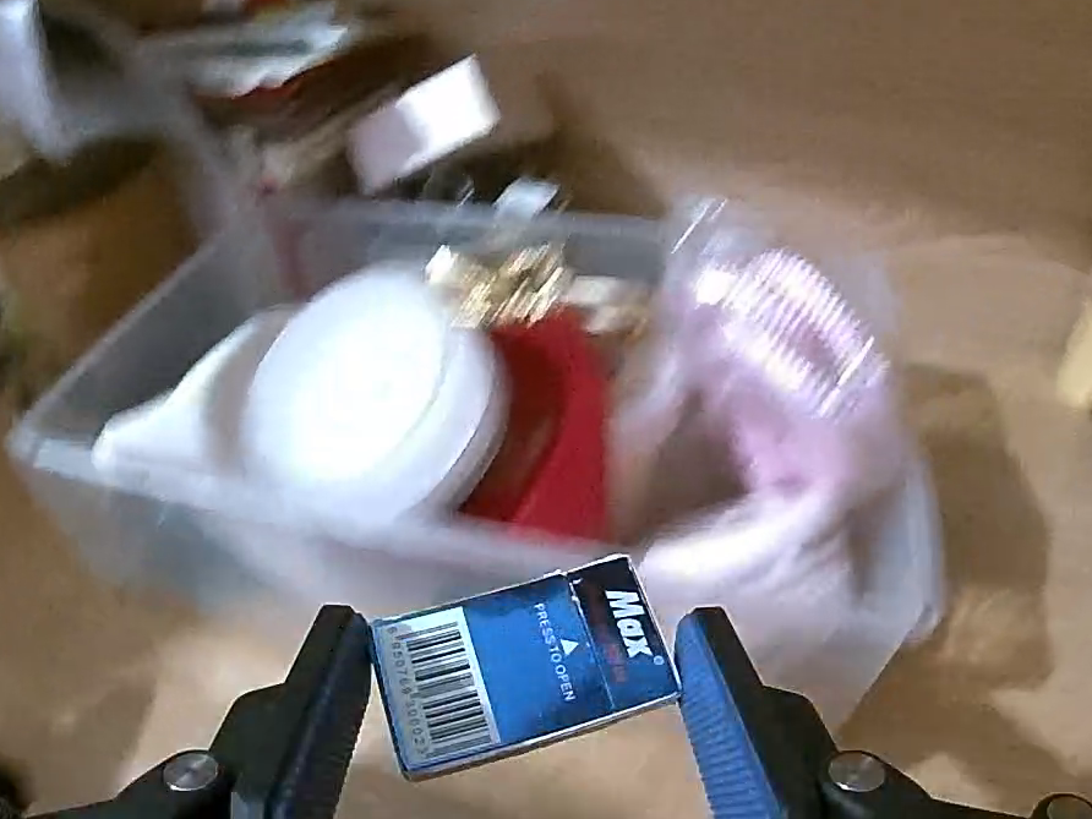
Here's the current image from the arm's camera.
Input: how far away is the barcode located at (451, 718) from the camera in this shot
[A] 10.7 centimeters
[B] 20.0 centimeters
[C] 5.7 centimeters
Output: A
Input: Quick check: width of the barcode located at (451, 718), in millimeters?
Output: 13 millimeters.
